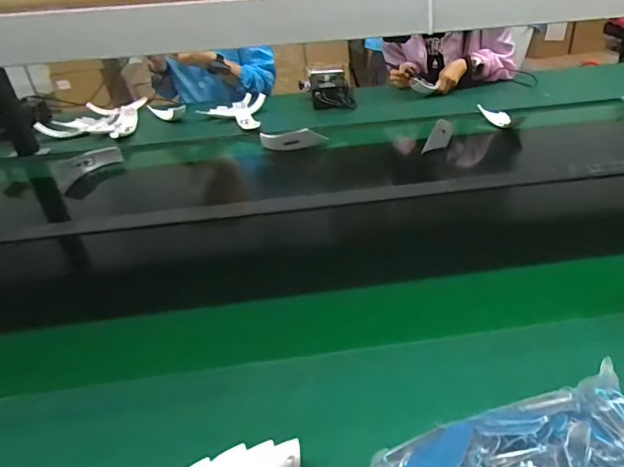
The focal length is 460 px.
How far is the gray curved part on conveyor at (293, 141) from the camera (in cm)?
122.9
